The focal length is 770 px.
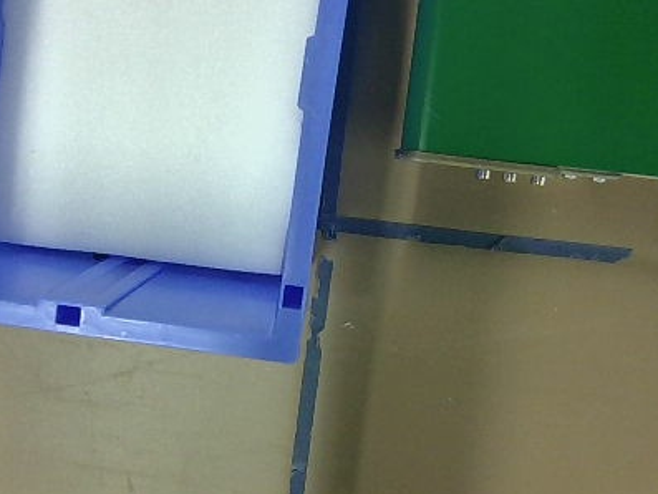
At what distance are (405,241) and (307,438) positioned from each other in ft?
0.453

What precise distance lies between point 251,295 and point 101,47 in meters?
0.160

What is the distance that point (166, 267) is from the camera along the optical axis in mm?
435

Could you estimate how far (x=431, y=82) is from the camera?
0.386m

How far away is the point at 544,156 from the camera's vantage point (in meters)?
0.390

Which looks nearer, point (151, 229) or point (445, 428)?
point (151, 229)

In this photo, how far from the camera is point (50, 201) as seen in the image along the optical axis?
16.80 inches

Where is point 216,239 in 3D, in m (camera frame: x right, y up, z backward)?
(-0.064, 0.004, -0.431)

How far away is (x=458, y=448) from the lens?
0.481m

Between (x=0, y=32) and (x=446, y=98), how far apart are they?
0.798 ft

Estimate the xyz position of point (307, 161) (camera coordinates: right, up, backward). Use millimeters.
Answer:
(-9, 36, -327)

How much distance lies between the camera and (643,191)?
18.19 inches

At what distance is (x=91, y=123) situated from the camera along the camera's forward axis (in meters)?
0.423

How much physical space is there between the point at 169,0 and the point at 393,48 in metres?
0.130

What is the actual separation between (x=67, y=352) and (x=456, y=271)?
0.246 m

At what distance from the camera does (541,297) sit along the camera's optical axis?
0.470 metres

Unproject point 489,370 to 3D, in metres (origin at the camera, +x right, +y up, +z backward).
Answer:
(0.099, -0.076, -0.475)

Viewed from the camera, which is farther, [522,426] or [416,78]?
[522,426]

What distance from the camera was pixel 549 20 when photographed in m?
0.382

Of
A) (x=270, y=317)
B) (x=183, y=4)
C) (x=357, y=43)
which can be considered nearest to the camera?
(x=270, y=317)

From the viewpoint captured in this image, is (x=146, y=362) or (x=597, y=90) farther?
(x=146, y=362)

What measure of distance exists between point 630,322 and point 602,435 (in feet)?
0.239

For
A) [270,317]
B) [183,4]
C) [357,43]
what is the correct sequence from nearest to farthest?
[270,317], [183,4], [357,43]
